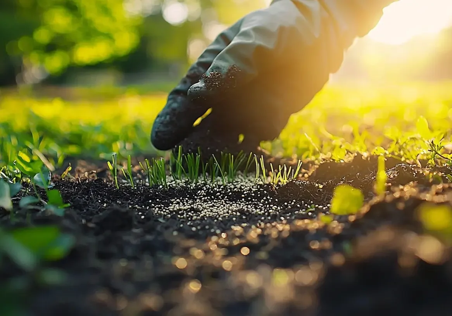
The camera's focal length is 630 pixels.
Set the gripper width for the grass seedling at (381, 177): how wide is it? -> roughly 0.7 centimetres
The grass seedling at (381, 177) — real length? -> roughly 2.7 centimetres
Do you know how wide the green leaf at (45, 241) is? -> roughly 1.8 centimetres
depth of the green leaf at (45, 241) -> roughly 33.9 centimetres
